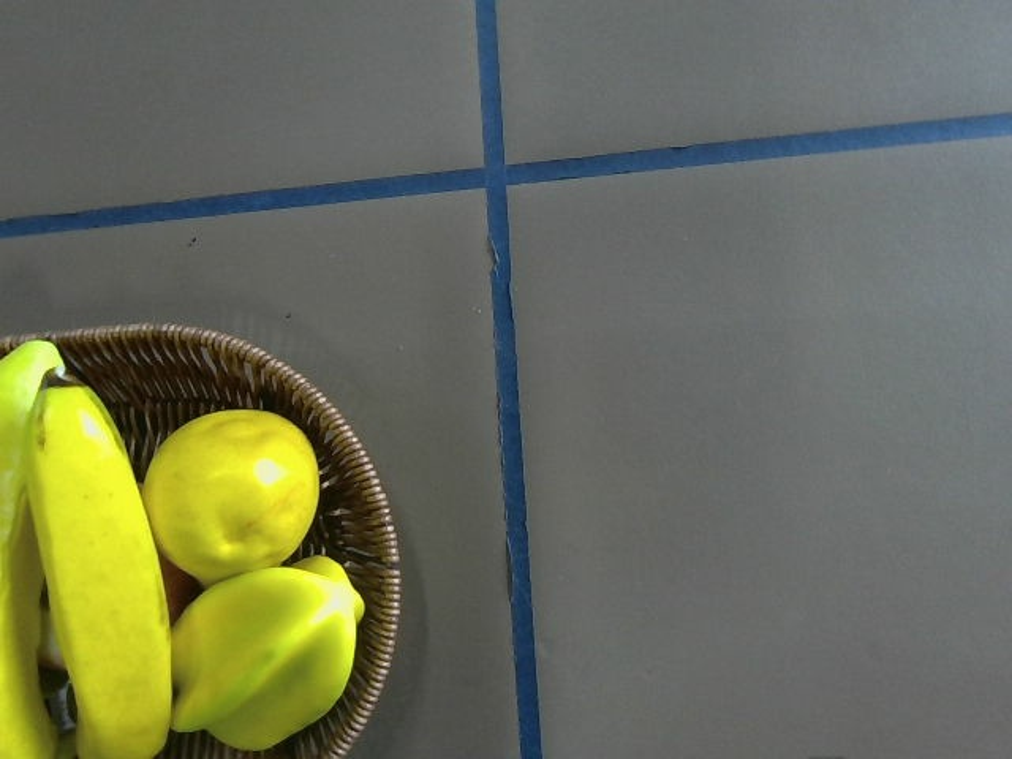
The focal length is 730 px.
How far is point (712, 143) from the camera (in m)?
0.347
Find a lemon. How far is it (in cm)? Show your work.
Position in the image: (230, 492)
Opposite edges: (210, 415), (257, 568)
Span in pixels = √((257 - 210)² + (568 - 415)²) = 160 px
True span ≈ 6.8 cm
Depth = focal length · true span / span in pixels = 730 · 6.8 / 160 = 31.0 cm
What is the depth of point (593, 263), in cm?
35.2
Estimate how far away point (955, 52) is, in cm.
33.4
